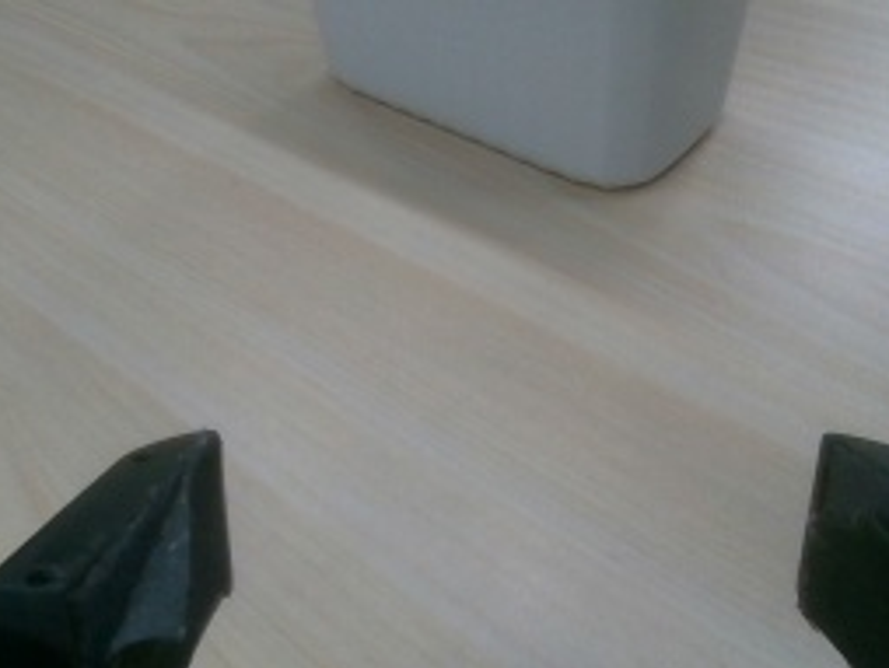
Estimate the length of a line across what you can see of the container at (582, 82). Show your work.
Real size ~ 12.4 cm
Edges: (362, 94), (722, 94)
Apparent size = 722 - 362 = 360 px
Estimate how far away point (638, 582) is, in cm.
16.3
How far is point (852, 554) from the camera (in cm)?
8.8
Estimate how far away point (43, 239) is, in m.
0.251
